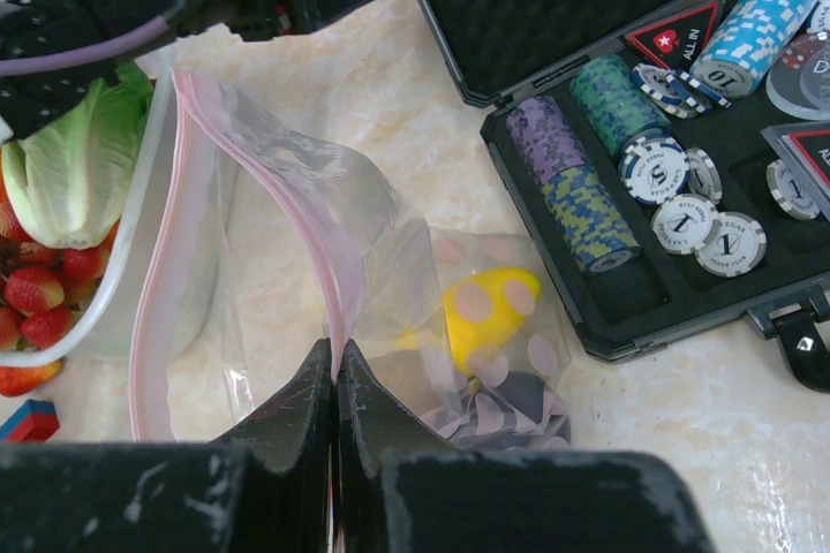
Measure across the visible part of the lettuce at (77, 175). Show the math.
Actual size ≈ 12.2 cm
Opposite edges: (19, 217), (143, 129)
Size in pixels = √((143 − 19)² + (217 − 129)²) = 152 px
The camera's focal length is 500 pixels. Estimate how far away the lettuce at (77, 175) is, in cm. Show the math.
Depth = focal length × actual size / size in pixels = 500 × 12.2 / 152 = 40.1 cm
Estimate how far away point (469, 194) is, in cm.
44.1
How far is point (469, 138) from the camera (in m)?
0.458
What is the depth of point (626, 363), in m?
0.346
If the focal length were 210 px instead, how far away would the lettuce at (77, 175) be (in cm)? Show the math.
Depth = focal length × actual size / size in pixels = 210 × 12.2 / 152 = 16.9 cm
